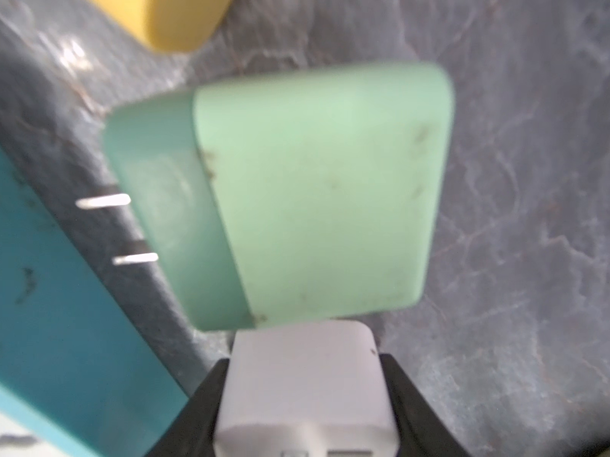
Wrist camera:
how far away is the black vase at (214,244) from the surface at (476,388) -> Not in frame.
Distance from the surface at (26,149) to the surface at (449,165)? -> Approx. 100 mm.
